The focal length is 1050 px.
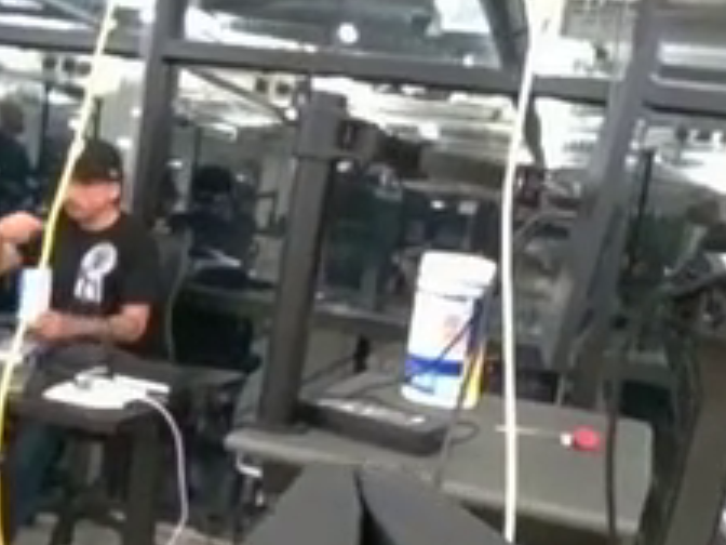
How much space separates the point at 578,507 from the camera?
3.627 ft

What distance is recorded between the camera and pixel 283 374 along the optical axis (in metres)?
1.24

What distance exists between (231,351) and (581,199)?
1240 mm

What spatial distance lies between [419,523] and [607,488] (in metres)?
1.09

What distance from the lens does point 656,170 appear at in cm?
355.9

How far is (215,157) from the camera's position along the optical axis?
3.64 meters

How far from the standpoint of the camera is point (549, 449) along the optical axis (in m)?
1.32

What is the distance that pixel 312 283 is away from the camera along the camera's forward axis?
1247 mm

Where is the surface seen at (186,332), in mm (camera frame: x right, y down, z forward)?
(-615, 208, 3569)

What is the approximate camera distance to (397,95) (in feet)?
11.82

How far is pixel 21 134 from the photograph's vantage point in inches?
150.45

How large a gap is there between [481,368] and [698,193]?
2.22m

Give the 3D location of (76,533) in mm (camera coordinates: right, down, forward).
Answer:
(-949, 862, 3337)

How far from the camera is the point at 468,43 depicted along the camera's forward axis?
3.58m

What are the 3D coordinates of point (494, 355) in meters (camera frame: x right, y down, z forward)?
(0.190, 0.126, 1.603)

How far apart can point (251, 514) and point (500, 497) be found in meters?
0.31

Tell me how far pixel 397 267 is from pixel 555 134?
26.32 inches

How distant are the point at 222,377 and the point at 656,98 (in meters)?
1.77
